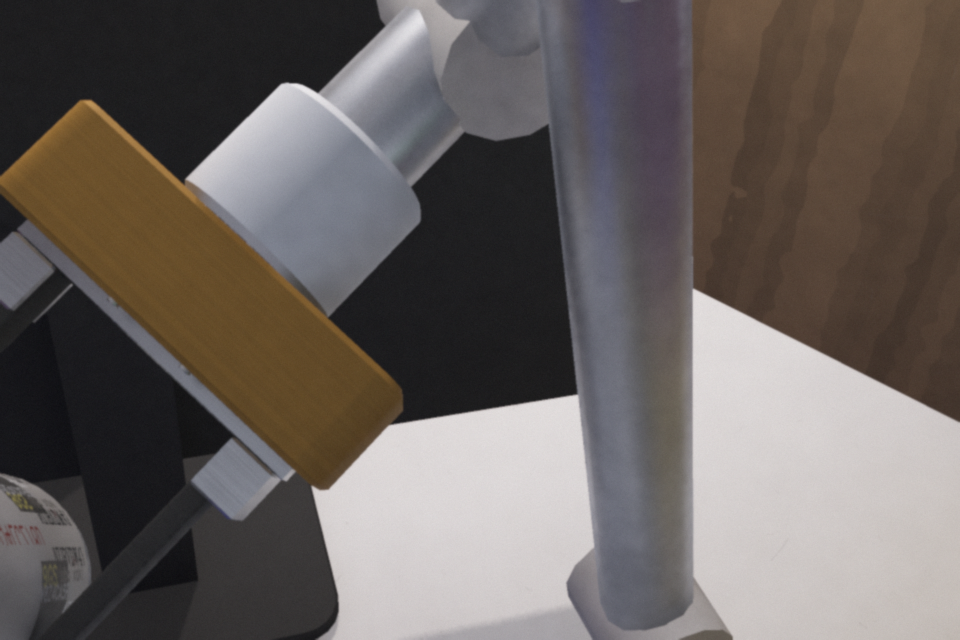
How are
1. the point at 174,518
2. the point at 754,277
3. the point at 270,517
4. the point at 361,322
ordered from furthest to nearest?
the point at 754,277 → the point at 270,517 → the point at 361,322 → the point at 174,518

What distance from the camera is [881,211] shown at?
1.252 metres

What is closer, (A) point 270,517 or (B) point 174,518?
(B) point 174,518

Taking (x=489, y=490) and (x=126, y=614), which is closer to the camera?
(x=126, y=614)

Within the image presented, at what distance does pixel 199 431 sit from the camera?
0.749 m

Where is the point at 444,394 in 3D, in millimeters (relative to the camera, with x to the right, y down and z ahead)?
(-22, 46, 787)

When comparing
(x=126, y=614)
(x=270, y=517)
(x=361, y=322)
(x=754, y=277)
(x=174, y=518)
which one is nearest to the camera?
(x=174, y=518)

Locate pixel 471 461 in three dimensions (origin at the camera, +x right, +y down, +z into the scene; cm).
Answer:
(-0.6, 9.9, 90.0)

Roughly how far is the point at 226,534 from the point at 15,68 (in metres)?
0.364

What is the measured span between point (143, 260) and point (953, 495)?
2.200 ft

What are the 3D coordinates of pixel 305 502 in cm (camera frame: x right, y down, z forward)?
(-11.6, 12.1, 85.1)

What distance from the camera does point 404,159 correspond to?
0.459 m

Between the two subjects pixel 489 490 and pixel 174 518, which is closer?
pixel 174 518

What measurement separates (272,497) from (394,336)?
0.178 meters

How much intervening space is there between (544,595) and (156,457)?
26.5cm

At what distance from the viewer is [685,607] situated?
0.642m

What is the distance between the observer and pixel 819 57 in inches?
47.44

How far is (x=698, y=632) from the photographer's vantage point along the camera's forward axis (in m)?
0.637

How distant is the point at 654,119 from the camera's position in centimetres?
40.6

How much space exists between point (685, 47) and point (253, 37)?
25.6cm

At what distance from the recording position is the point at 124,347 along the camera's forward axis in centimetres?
65.4

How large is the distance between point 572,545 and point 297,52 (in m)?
0.402

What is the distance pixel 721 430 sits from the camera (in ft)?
3.083
